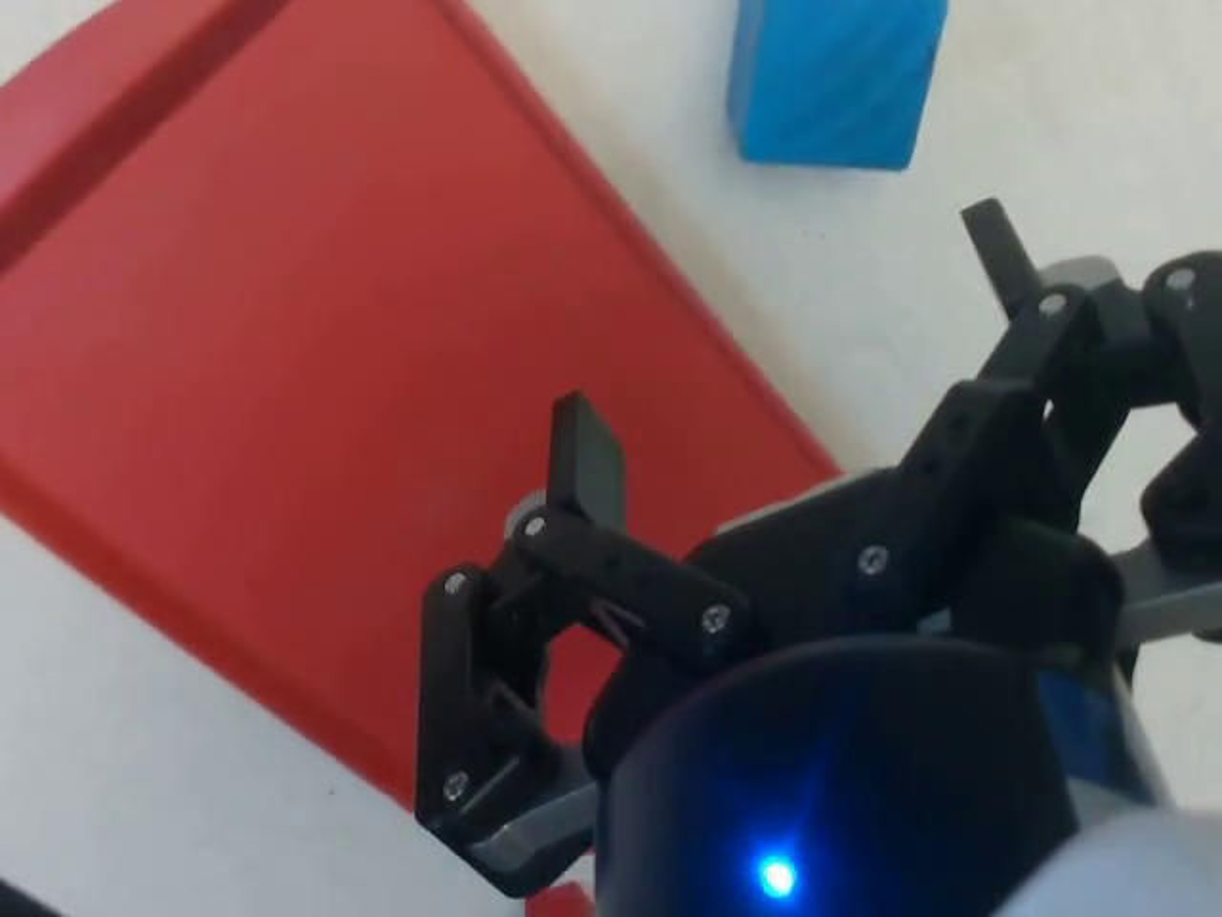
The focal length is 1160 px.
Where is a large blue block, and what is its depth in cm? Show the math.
Position in the image: (829, 77)
Edge pixels: (731, 75), (928, 85)
Apparent size = √((928 - 731)² + (85 - 75)²) = 197 px
Physical size ≈ 5.7 cm
Depth = focal length × physical size / apparent size = 1160 × 5.7 / 197 = 33.6 cm
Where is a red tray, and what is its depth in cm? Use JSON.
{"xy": [316, 262], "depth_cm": 40.0}
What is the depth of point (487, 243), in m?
0.397
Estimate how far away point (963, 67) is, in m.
0.368
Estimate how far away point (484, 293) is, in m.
0.408
